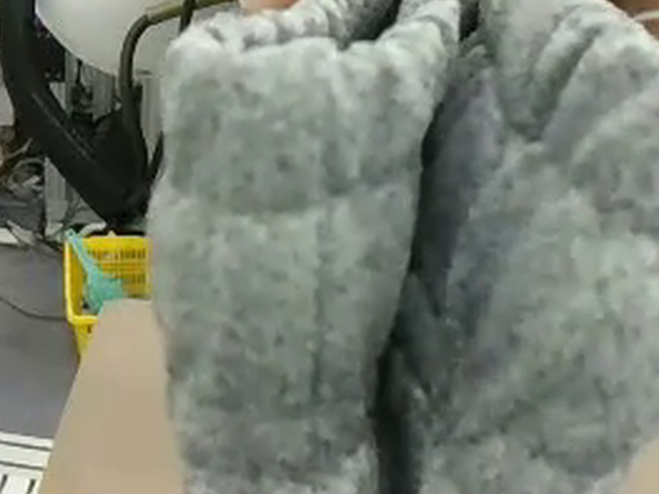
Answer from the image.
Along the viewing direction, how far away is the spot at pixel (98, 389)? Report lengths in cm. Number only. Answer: 78.4
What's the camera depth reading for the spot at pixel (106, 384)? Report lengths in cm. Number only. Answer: 79.0
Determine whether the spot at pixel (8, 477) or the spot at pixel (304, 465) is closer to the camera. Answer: spot at pixel (304, 465)
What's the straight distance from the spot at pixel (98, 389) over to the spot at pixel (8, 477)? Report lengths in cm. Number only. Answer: 16.5
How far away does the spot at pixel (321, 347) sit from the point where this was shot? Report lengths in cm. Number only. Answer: 7.4
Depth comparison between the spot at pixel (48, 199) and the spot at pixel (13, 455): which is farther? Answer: spot at pixel (48, 199)
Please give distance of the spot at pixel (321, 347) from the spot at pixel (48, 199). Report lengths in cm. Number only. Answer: 275.0
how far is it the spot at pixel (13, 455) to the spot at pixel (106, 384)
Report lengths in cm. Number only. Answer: 17.3
